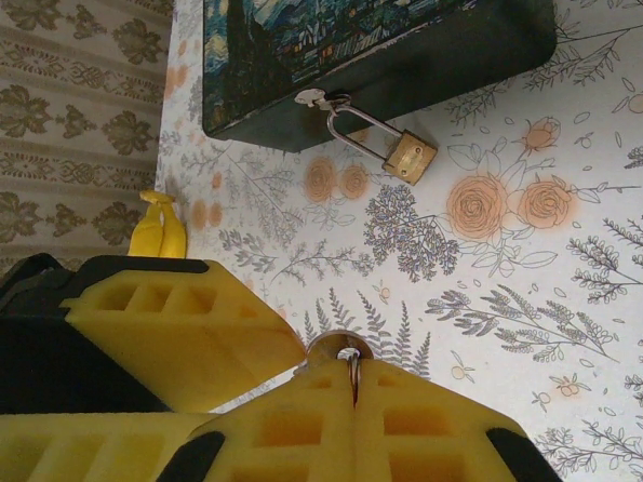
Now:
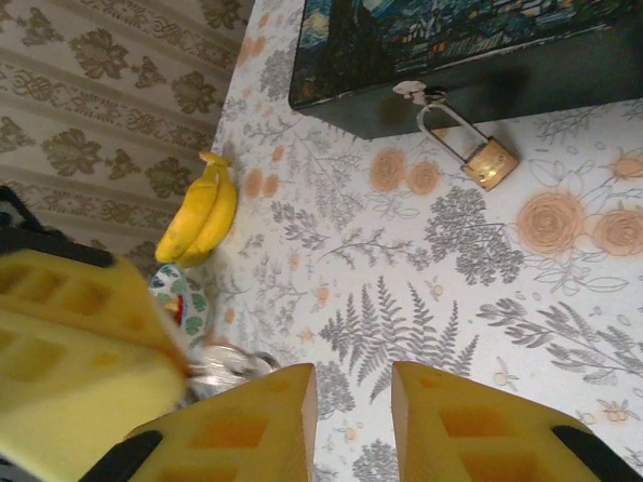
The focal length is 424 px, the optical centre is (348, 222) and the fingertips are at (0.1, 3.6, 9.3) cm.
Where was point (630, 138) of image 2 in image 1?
[534, 109]
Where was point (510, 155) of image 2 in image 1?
[427, 145]
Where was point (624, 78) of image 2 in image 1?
[513, 51]
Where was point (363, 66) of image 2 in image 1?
[264, 82]
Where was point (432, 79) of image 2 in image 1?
[330, 84]
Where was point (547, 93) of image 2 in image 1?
[447, 78]
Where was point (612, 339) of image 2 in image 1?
[552, 314]
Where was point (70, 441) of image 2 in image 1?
out of view
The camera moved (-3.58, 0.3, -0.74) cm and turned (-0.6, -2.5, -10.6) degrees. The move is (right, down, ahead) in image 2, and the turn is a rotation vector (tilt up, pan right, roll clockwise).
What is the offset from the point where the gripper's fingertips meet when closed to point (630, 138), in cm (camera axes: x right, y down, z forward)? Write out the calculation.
Match in image 1: (534, 109)
Lens distortion: small
Without the rotation = (534, 109) rotated by (0.6, 2.5, 10.6) degrees = (576, 141)
Parallax in x = 576 - 630 = -54 px
Pixels from centre = 576 - 348 = 228 px
Depth = (focal length · move right - pixels from centre · move ahead) / parallax = (424 · (-3.58) - 228 · (-0.74)) / (-54) = (-1517.92 - (-168.72)) / (-54) = -1349.2 / (-54) = 25.0 cm
Right of the camera ≈ 16.9 cm
Down from the camera ≈ -5.0 cm
From the fingertips = (right, down, depth) - fingertips = (16.9, -5.0, 25.0) - (0.1, 3.6, 9.3) = (16.8, -8.6, 15.7) cm
Between the fingers? no
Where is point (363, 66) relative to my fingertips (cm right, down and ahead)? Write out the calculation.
Match in image 1: (264, 82)
Lens distortion: small
Without the rotation = (264, 82) rotated by (0.6, 2.5, 10.6) degrees = (310, 67)
Parallax in x = 310 - 363 = -53 px
Pixels from centre = 310 - 348 = -38 px
Depth = (focal length · move right - pixels from centre · move ahead) / parallax = (424 · (-3.58) - (-38) · (-0.74)) / (-53) = (-1517.92 - 28.12) / (-53) = -1546.04 / (-53) = 29.2 cm
Right of the camera = (x - centre x) · depth / focal length = (363 - 348) · 29.2 / 424 = 1.0 cm
Down from the camera = (y - centre y) · depth / focal length = (66 - 222) · 29.2 / 424 = -10.7 cm
From the fingertips = (right, down, depth) - fingertips = (1.0, -10.7, 29.2) - (0.1, 3.6, 9.3) = (0.9, -14.3, 19.9) cm
Between the fingers? no
